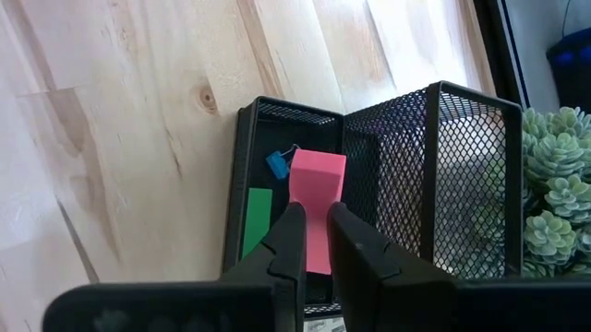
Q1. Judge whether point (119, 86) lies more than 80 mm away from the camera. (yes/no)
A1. yes

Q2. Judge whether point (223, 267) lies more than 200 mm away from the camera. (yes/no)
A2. no

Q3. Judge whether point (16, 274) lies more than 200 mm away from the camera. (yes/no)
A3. no

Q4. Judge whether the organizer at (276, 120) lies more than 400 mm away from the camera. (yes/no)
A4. no

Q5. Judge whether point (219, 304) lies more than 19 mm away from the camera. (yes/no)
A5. yes

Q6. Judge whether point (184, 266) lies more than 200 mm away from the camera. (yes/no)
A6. no

